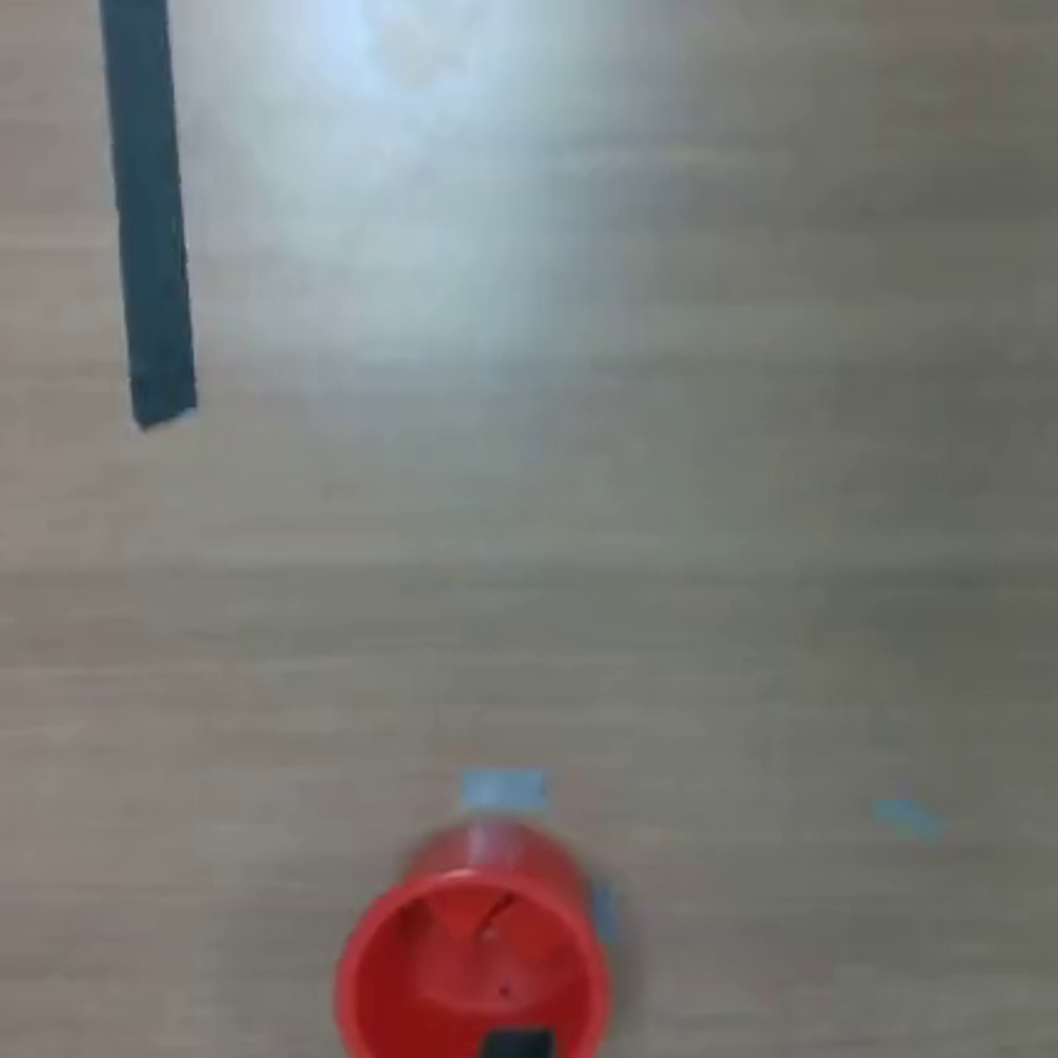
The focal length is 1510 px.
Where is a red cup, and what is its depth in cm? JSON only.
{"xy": [480, 944], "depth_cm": 59.9}
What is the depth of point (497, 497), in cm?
57.4
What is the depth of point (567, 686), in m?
0.59
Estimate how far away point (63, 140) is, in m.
0.55
